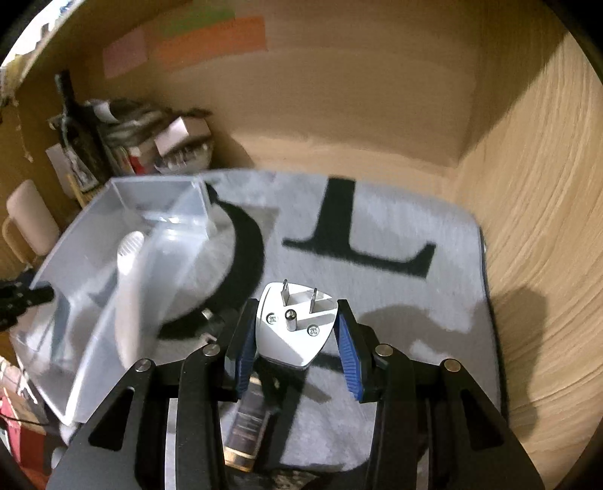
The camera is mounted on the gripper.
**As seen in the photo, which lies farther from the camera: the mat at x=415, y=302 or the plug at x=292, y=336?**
the mat

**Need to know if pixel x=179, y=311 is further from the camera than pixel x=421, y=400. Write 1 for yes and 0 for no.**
1

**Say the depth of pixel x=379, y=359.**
0.073 m

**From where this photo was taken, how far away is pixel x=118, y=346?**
0.153 m

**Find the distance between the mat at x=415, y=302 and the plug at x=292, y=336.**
0.157 m

